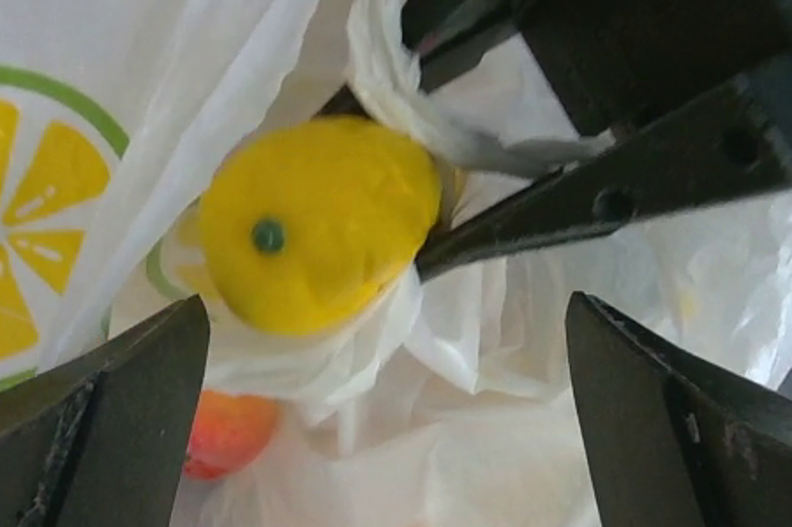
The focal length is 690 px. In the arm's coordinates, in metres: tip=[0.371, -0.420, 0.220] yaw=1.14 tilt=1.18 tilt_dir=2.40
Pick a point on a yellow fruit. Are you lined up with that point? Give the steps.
Yellow fruit: pixel (318, 214)
Spot straight below the gripper: (343, 315)
Offset right in the image ≈ -0.015 m
Offset up in the image ≈ 0.019 m
Image right, in the arm's axes = (cos(yaw), sin(yaw)) = (cos(1.14), sin(1.14)) = (0.418, 0.909)
Image up, in the arm's axes = (-sin(yaw), cos(yaw)) = (-0.909, 0.418)
Move = offset right * image right + offset up * image up = -0.015 * (0.418, 0.909) + 0.019 * (-0.909, 0.418) = (-0.024, -0.006) m
Goal = tip + move = (0.371, -0.420) + (-0.024, -0.006) = (0.347, -0.426) m
Length of the move = sqrt((-0.024)^2 + (-0.006)^2) = 0.025 m
Lined up (within 0.02 m)? 0.025 >= 0.02, so no
